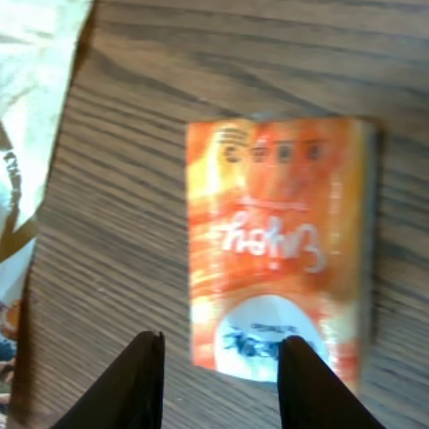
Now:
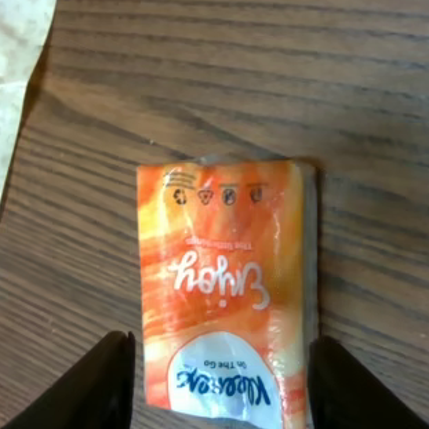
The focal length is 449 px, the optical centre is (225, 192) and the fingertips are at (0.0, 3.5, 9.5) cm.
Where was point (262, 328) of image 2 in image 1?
[314, 292]
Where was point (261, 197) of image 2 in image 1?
[319, 155]
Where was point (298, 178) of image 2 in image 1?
[359, 136]
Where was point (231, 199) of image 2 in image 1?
[286, 157]
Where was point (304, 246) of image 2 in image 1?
[361, 209]
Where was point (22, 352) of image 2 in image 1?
[71, 309]
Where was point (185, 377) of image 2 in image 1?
[232, 339]
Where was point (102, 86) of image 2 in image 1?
[152, 42]
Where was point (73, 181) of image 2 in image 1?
[121, 140]
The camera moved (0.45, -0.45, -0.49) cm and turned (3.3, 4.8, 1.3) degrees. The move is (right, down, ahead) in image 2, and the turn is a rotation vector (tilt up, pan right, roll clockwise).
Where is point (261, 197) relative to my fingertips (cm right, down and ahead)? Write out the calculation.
Same point in image 1: (319, 155)
Lens distortion: small
With the camera's turn undone = (319, 155) rotated by (-3.3, -4.8, -1.3) degrees = (280, 180)
Shift in x = 280 - 261 = 19 px
Pixels from centre = 280 - 225 = 55 px
Depth = (focal length * move right - pixels from centre * move ahead) / shift = (449 * 0.45 - 55 * (-0.49)) / 19 = (202.05 - (-26.95)) / 19 = 229 / 19 = 12.1 cm
Right of the camera = (x - centre x) * depth / focal length = (261 - 225) * 12.1 / 449 = 1.0 cm
Down from the camera = (y - centre y) * depth / focal length = (197 - 192) * 12.1 / 449 = 0.1 cm
Offset = (right, down, depth) - fingertips = (1.0, 0.1, 12.1) - (0.0, 3.5, 9.5) = (1.0, -3.4, 2.6) cm
Between the fingers? no
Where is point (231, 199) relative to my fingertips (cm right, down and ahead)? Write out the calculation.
Same point in image 1: (286, 157)
Lens distortion: small
With the camera's turn undone = (286, 157) rotated by (-3.3, -4.8, -1.3) degrees = (247, 182)
Shift in y = 182 - 199 = -17 px
Pixels from centre = 182 - 192 = -10 px
Depth = (focal length * move down - pixels from centre * move ahead) / shift = (449 * (-0.45) - (-10) * (-0.49)) / (-17) = (-202.05 - 4.9) / (-17) = -206.95 / (-17) = 12.2 cm
Right of the camera = (x - centre x) * depth / focal length = (231 - 225) * 12.2 / 449 = 0.2 cm
Down from the camera = (y - centre y) * depth / focal length = (199 - 192) * 12.2 / 449 = 0.2 cm
Offset = (right, down, depth) - fingertips = (0.2, 0.2, 12.2) - (0.0, 3.5, 9.5) = (0.2, -3.3, 2.7) cm
Between the fingers? no
